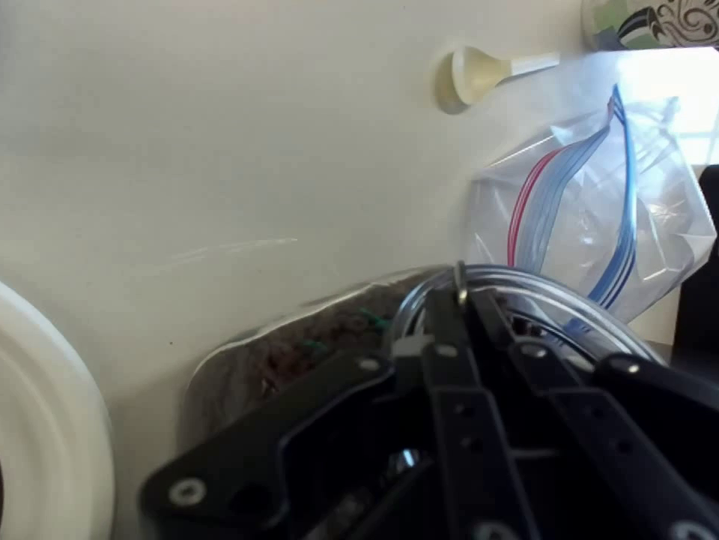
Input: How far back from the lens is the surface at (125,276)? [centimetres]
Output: 23 cm.
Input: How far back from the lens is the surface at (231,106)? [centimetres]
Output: 25 cm.
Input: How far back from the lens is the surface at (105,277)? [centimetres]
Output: 22 cm.
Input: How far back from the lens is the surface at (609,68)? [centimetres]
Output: 49 cm.
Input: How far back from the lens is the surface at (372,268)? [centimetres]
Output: 32 cm.
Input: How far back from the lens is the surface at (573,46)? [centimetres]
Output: 44 cm.
